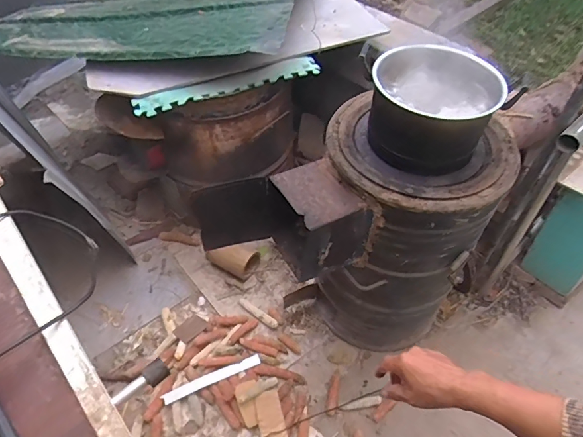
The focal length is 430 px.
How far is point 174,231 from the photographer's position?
1785 millimetres

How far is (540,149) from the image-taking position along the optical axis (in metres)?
1.198

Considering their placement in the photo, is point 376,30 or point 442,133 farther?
point 376,30

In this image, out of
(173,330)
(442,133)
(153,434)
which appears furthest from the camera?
(173,330)

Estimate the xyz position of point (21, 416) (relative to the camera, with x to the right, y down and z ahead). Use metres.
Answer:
(-0.336, 0.246, 0.535)

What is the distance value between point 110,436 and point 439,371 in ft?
1.341

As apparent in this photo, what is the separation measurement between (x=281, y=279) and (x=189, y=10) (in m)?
0.975

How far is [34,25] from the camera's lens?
149.5cm

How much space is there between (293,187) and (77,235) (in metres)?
0.456

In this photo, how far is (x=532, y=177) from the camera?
48.84 inches

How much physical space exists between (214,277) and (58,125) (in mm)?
1311

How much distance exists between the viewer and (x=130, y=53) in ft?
4.220

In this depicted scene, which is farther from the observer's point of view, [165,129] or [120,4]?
[120,4]

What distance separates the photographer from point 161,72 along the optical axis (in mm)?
1280

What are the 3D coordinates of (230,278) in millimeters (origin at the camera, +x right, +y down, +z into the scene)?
(-232, 227, 1627)

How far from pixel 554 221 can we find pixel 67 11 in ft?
5.864

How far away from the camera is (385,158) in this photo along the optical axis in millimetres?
984

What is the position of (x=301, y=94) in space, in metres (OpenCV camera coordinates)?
(0.042, -0.502, 1.738)

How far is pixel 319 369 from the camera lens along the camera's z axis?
55.22 inches

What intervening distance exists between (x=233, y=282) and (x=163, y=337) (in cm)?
30.9

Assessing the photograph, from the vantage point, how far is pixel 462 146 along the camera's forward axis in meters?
0.935

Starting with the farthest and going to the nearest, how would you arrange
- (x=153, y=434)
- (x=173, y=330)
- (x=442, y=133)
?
(x=173, y=330), (x=153, y=434), (x=442, y=133)

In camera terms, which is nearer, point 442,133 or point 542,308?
point 442,133
